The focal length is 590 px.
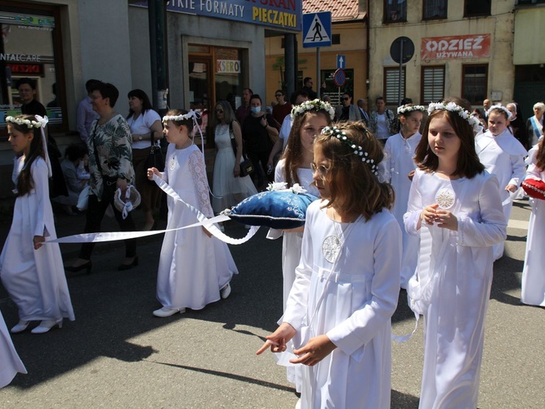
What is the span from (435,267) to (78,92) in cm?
880

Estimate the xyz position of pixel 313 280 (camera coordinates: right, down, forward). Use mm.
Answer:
(187, 345, 2688)

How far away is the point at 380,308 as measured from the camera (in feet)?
8.01

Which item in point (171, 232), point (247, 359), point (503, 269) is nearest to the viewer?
point (247, 359)

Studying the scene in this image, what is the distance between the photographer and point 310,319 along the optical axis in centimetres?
268

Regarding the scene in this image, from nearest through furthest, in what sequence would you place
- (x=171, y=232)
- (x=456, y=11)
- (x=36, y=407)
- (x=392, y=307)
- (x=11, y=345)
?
(x=392, y=307) < (x=11, y=345) < (x=36, y=407) < (x=171, y=232) < (x=456, y=11)

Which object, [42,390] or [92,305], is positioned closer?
[42,390]

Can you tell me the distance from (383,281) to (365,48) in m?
26.8

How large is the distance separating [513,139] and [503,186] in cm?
59

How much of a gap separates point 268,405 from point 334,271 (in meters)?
1.58

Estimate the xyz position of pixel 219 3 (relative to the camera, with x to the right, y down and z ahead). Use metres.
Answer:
(-1.25, -4.74, 13.91)

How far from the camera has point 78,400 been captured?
12.7ft

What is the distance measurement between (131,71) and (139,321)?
26.3 feet

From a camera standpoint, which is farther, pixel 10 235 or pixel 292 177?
pixel 10 235

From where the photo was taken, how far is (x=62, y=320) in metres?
5.20

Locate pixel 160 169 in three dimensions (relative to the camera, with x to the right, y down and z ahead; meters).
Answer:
(-1.50, -0.46, 7.89)

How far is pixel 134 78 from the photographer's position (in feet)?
41.2

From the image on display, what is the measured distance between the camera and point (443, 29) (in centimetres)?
2616

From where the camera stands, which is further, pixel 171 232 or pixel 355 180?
pixel 171 232

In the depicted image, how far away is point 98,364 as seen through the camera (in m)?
4.40

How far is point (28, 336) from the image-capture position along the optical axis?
16.2ft

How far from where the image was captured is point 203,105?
14456 millimetres

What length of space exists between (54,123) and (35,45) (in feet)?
4.50
